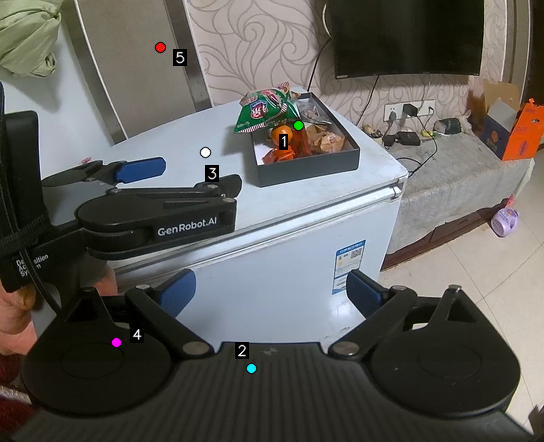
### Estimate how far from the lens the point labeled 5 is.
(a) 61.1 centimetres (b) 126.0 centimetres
a

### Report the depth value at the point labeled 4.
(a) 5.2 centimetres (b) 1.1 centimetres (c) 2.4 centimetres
a

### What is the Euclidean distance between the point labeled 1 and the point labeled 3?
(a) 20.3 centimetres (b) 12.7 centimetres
a

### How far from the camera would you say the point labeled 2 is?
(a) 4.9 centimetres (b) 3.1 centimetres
a

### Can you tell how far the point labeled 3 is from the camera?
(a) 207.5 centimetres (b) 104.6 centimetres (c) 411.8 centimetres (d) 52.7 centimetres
d

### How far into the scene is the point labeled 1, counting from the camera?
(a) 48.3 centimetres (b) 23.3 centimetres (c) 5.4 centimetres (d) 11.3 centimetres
a

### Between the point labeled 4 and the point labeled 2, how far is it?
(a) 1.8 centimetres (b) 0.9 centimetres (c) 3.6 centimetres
c

